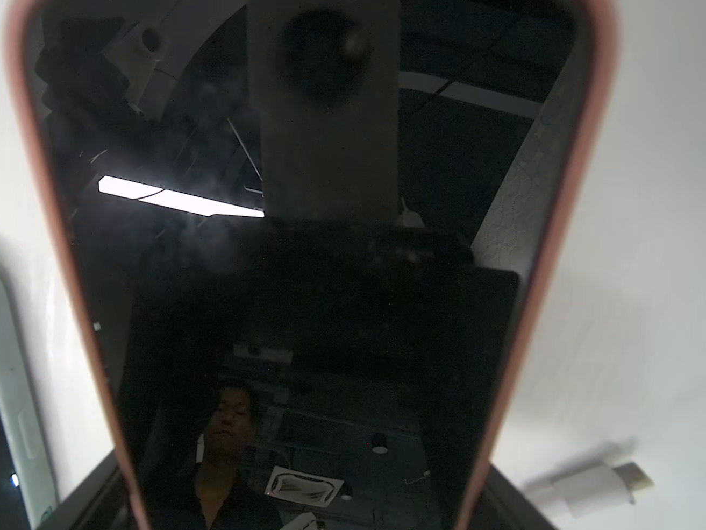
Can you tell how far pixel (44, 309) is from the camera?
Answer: Looks like 9.8 centimetres.
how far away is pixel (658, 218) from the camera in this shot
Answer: The camera is 10.7 centimetres from pixel (658, 218).
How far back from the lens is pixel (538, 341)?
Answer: The depth is 11.6 centimetres.
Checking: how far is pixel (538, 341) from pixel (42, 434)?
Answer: My estimate is 16.2 centimetres.
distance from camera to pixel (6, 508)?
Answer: It's roughly 10.9 centimetres from the lens.
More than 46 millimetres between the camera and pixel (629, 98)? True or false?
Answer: True.
